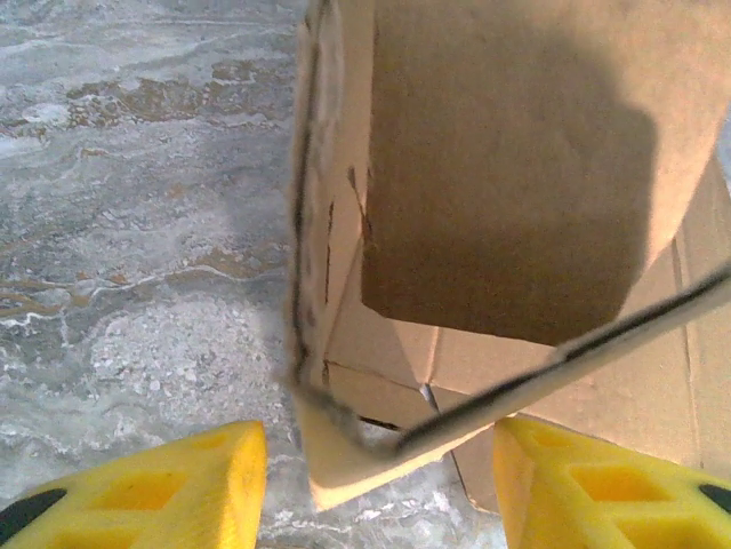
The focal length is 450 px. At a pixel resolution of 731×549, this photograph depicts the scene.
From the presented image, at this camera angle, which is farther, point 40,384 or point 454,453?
point 454,453

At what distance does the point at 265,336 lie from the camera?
19.1cm

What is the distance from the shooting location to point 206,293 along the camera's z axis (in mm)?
190

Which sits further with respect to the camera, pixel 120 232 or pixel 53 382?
pixel 120 232

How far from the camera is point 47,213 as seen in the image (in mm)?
182

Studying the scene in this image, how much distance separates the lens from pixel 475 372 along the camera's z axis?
0.684 feet

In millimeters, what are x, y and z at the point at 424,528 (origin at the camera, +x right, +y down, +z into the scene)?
(22, 103, 181)

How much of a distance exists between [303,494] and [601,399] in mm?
155

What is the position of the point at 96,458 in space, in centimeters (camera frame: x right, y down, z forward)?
(-9.6, 6.4, 15.5)

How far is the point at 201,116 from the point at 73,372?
0.134 metres

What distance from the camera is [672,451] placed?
228 mm

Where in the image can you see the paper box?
(514,170)

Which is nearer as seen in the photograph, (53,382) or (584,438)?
(584,438)

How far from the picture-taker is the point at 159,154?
0.209m

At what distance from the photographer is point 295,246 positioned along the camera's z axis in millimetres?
210

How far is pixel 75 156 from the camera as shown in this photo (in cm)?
19.5

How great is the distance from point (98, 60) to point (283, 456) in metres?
0.208

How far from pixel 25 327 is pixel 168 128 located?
10.9 centimetres
